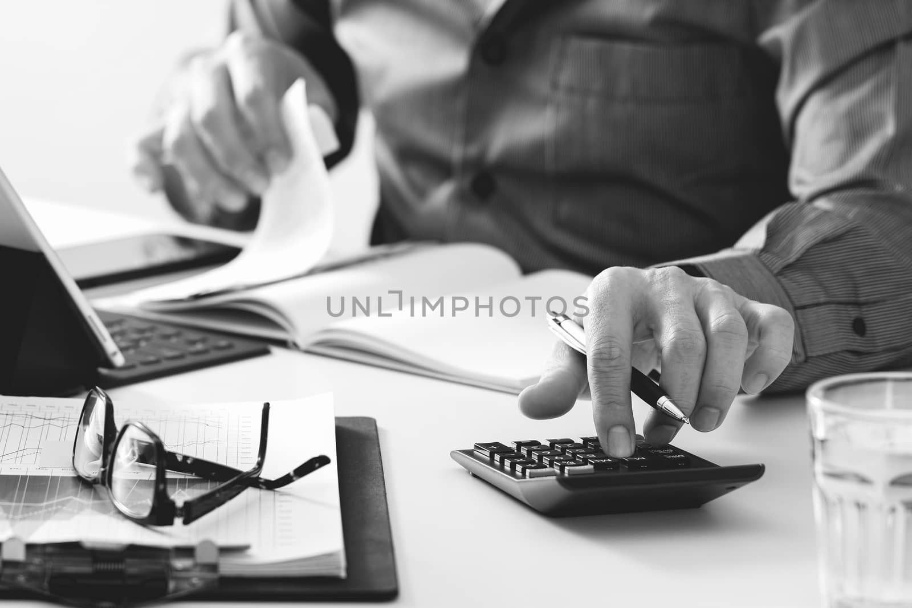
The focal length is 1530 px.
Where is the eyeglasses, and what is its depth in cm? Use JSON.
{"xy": [150, 466], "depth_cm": 80.0}
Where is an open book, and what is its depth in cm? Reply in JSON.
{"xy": [403, 313], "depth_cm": 111.8}
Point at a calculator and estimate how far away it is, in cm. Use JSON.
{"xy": [601, 476], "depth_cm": 77.5}
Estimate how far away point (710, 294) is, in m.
0.873
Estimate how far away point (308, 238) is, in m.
1.247
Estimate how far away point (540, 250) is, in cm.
140.9
